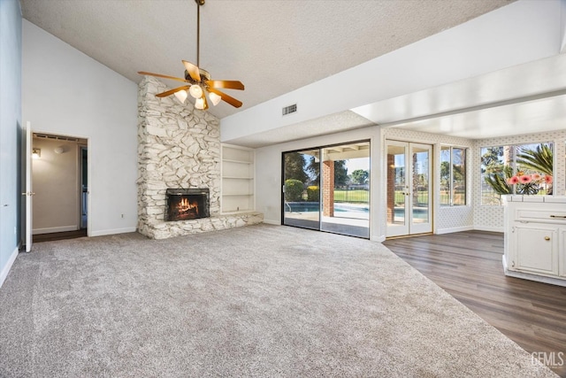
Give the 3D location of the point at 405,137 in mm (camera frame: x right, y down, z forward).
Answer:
(2715, -1137, 5270)

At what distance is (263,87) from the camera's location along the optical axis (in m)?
4.77

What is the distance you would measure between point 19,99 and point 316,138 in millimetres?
5975

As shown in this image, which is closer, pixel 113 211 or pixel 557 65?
pixel 557 65

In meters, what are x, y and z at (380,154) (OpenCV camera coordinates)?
(1.98, -0.70, 4.81)

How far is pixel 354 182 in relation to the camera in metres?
7.04

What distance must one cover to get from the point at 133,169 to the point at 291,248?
456 centimetres

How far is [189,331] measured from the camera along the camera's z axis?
181 cm

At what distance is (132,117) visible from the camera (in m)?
5.99

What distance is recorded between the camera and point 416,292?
2516 millimetres

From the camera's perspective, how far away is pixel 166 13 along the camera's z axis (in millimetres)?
3684

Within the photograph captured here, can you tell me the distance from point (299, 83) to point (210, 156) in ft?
11.1

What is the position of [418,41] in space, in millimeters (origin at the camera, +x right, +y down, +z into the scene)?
(1691, -1840, 2961)

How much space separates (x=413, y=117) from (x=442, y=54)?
1619mm

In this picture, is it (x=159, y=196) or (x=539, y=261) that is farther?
(x=159, y=196)

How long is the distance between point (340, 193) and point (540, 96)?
16.1 feet

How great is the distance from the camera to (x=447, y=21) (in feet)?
8.76

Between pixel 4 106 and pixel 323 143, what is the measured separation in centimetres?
539

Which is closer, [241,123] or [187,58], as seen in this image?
[187,58]

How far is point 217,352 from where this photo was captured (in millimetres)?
1576

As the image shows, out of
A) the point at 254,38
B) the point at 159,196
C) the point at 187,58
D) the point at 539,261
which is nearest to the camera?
the point at 539,261

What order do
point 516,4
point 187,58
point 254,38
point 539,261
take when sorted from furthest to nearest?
point 187,58, point 254,38, point 539,261, point 516,4

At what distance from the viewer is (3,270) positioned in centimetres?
282
